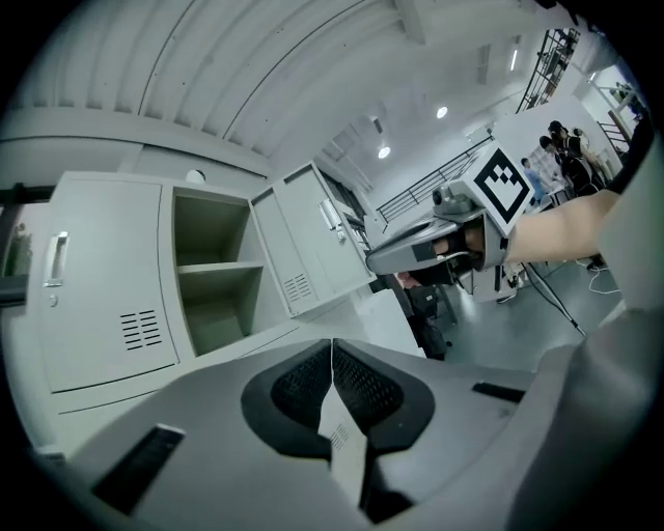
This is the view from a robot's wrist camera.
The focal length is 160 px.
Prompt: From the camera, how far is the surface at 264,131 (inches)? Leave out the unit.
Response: 43.6

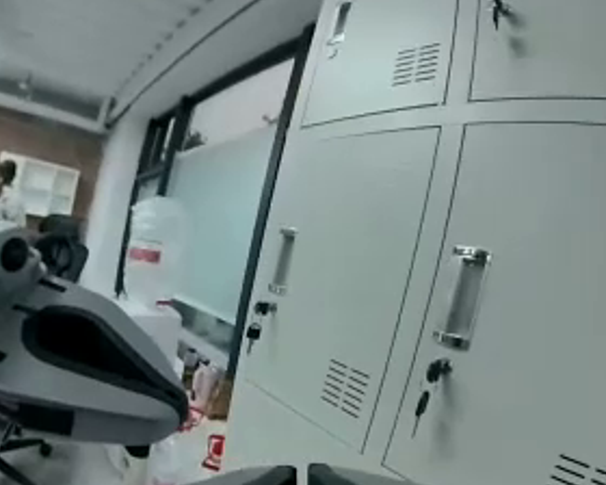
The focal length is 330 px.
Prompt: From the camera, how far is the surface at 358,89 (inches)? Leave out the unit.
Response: 19.8

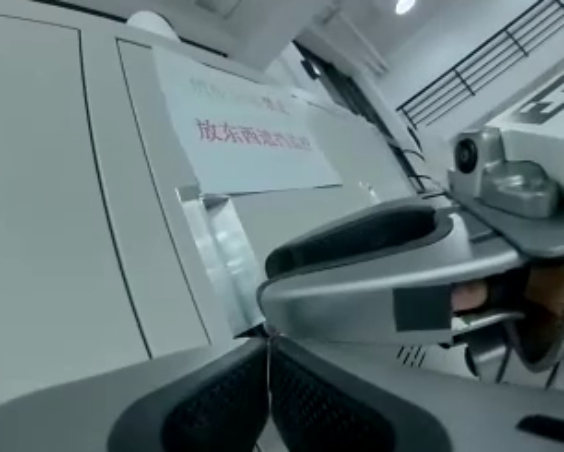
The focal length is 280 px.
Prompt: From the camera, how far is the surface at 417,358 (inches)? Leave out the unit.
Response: 11.2

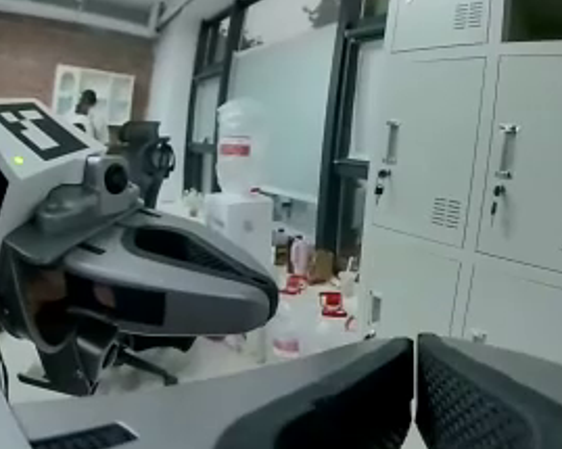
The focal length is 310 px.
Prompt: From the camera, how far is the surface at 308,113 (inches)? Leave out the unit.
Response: 87.2

